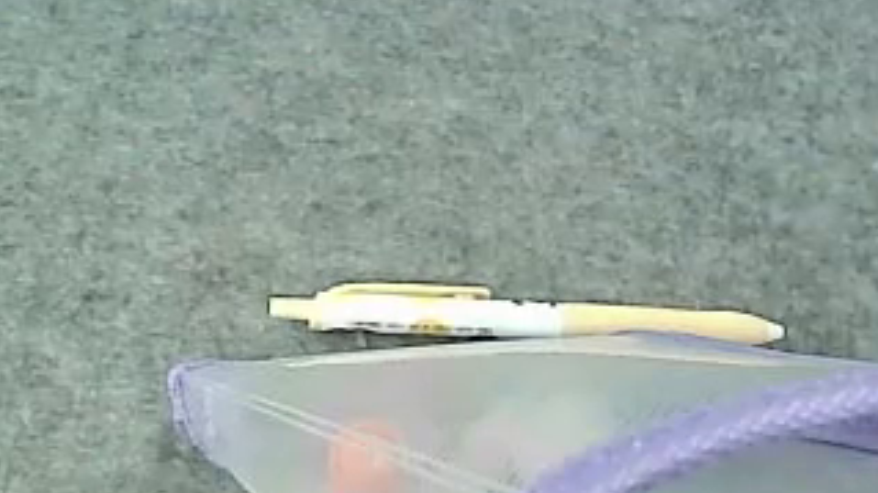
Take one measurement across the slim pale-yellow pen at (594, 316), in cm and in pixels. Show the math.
Actual size: about 14.7 cm
Endpoints: (268, 304), (779, 323)
Size in the image = sqrt((779 - 268)^2 + (323 - 304)^2) = 511 px
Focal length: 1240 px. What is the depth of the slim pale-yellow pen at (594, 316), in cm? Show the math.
Distance from the camera = focal length * actual size / size in the image = 1240 * 14.7 / 511 = 35.7 cm
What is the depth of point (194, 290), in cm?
32.5
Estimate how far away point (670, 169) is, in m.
0.385
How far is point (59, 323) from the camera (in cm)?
31.2
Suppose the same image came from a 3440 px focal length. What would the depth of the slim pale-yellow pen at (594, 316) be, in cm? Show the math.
Distance from the camera = focal length * actual size / size in the image = 3440 * 14.7 / 511 = 99.0 cm
